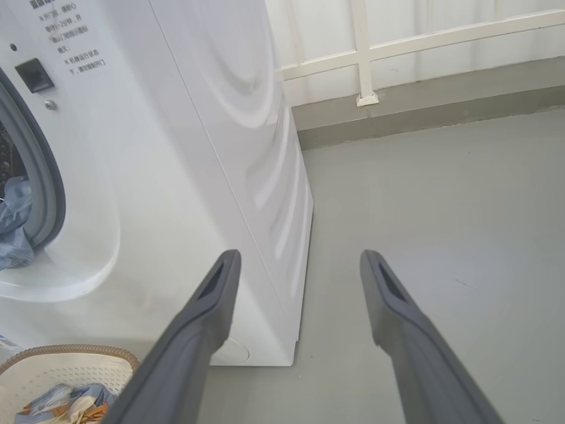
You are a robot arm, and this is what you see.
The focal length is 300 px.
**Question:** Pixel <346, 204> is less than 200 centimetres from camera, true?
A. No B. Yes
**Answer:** B. Yes

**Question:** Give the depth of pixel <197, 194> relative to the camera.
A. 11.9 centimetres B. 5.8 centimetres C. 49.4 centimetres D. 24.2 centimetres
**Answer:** D. 24.2 centimetres

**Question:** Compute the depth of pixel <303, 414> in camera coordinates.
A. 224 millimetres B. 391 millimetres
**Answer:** B. 391 millimetres

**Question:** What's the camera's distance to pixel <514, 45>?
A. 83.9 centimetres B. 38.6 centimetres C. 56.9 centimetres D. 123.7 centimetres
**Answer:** A. 83.9 centimetres

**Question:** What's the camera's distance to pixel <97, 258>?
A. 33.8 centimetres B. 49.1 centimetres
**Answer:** A. 33.8 centimetres

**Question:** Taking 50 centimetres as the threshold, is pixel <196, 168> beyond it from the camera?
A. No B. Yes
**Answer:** A. No

